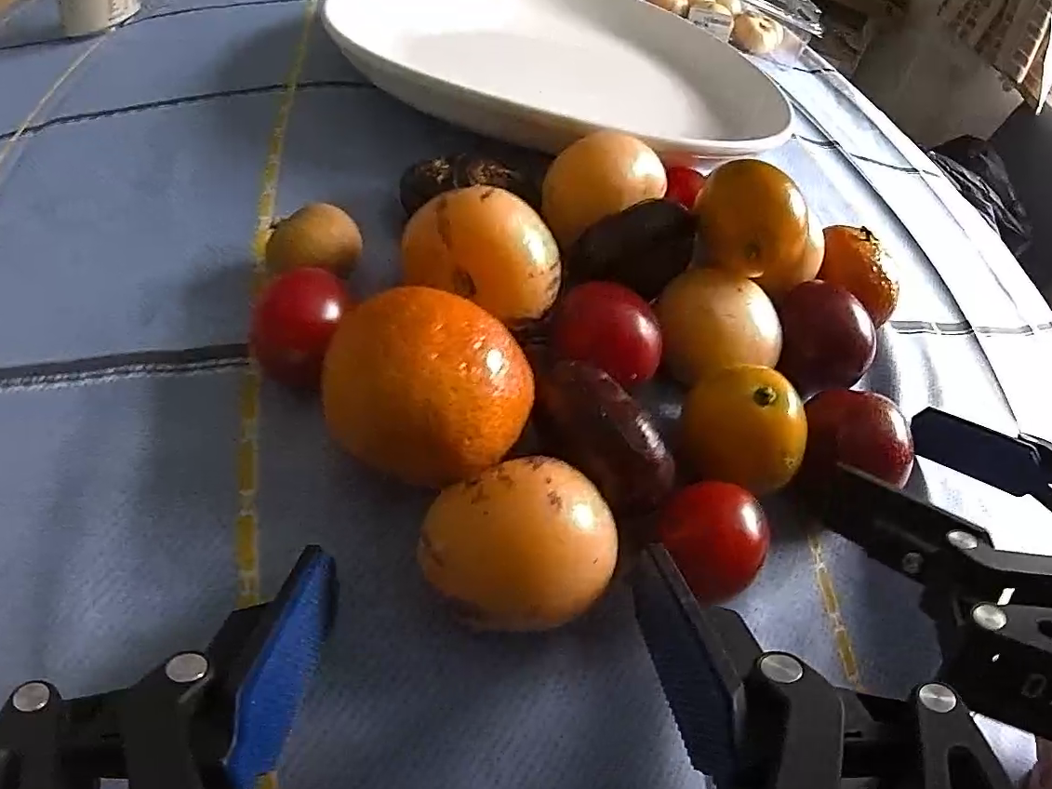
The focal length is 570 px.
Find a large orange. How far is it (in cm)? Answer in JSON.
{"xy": [428, 385], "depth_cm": 10.9}
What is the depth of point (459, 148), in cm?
22.5
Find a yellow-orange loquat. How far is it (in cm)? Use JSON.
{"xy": [519, 543], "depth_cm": 10.4}
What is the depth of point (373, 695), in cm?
11.3
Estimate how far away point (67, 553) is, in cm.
11.3
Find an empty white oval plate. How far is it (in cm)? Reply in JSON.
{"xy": [552, 46], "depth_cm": 30.4}
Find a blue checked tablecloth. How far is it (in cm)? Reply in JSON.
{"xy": [21, 297], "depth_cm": 15.1}
